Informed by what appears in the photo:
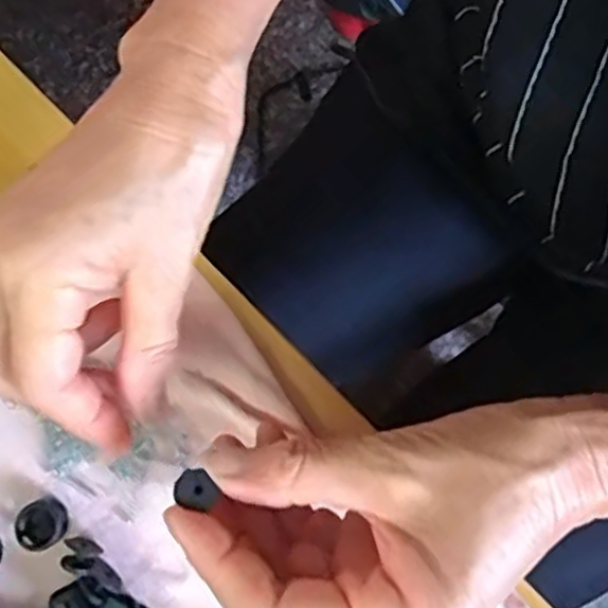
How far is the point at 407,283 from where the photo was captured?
44.6 centimetres

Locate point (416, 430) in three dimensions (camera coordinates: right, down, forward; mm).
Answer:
(36, 39, 248)

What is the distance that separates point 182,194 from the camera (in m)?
0.24

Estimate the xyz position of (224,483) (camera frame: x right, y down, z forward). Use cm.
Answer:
(-2.4, 5.4, 25.0)

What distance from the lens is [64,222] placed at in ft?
0.75

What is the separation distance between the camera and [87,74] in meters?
0.86

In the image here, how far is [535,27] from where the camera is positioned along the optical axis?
0.950 feet

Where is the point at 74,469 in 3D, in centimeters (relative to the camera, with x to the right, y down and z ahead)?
(-8.8, 6.1, 30.8)

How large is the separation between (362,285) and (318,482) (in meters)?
0.21

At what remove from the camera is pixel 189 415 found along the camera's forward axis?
0.31m

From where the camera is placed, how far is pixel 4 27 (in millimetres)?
872

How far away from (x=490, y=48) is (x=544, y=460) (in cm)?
17.4

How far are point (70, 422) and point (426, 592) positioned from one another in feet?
0.41

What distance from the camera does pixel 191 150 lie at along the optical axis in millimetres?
238

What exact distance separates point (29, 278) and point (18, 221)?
0.02 m

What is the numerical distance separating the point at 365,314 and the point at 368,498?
207 mm

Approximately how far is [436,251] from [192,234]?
232mm

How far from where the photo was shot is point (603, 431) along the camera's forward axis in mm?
247
